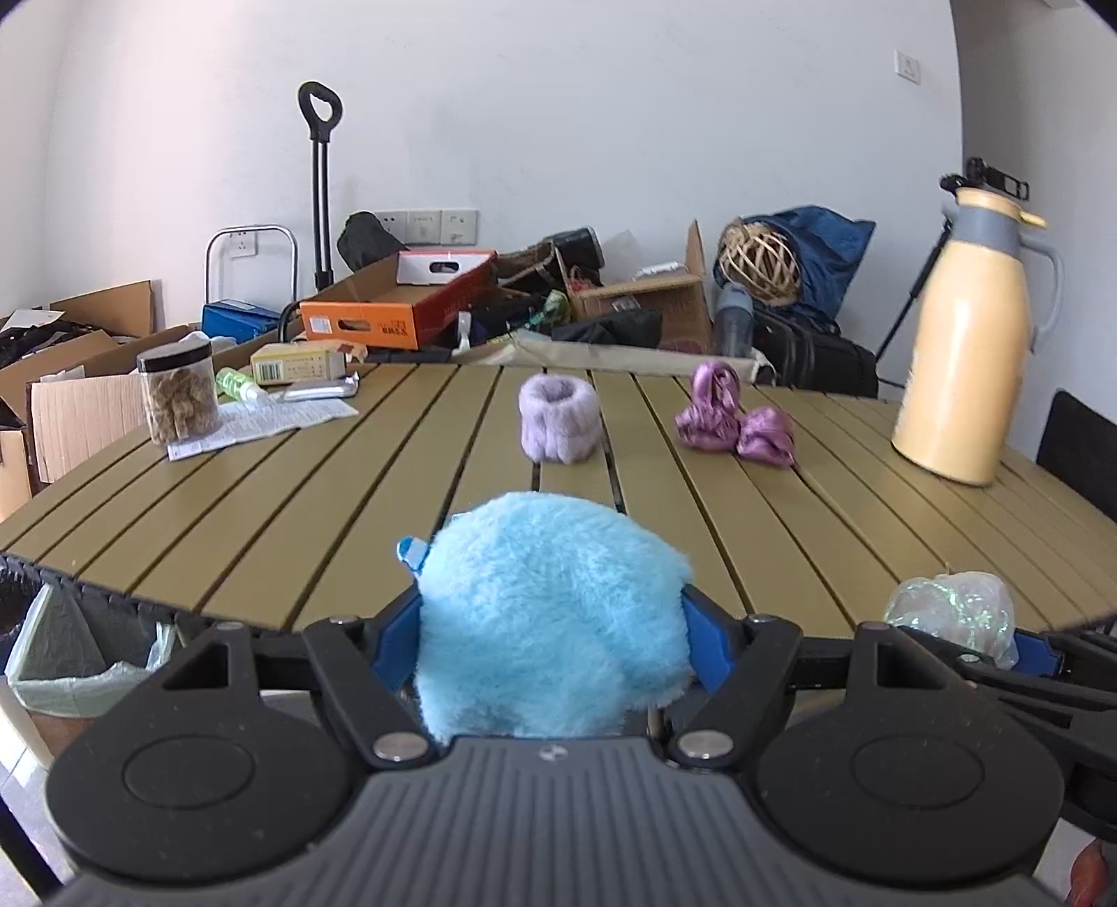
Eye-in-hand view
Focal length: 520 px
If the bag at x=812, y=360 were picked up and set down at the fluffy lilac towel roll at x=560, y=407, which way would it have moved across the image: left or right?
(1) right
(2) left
(2) left
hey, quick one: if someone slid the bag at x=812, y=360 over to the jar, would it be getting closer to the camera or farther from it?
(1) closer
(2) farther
(1) closer
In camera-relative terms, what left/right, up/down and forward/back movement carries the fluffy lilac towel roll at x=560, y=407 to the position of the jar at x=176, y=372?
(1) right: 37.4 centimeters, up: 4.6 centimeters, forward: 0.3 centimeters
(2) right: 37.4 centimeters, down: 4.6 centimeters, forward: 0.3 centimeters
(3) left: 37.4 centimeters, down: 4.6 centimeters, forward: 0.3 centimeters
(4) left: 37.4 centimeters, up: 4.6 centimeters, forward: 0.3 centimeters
(4) left: 37.4 centimeters, up: 4.6 centimeters, forward: 0.3 centimeters
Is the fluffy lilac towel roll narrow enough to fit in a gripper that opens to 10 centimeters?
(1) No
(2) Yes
(2) Yes
